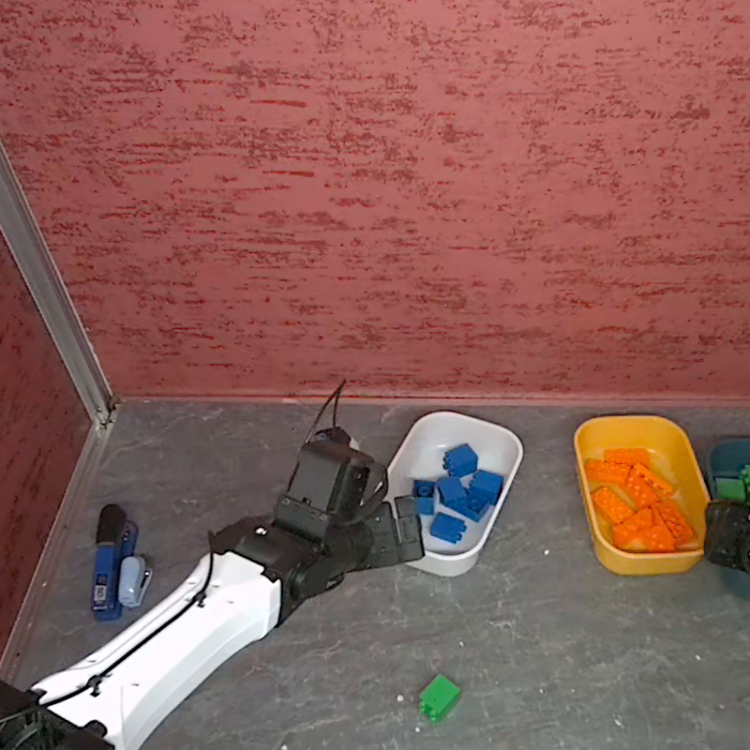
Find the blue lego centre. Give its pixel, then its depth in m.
(484, 488), 1.096 m
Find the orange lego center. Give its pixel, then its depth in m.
(606, 497), 1.099 m
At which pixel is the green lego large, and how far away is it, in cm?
(438, 694), 89.8 cm
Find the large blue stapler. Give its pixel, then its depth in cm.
(118, 537), 104.8 cm
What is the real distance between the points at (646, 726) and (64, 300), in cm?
97.6
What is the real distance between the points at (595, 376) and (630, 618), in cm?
41.4
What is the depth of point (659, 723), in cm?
91.1
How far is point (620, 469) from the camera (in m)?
1.125
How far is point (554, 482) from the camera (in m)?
1.141
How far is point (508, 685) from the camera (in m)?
0.936
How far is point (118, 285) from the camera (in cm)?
110.7
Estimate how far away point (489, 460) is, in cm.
115.3
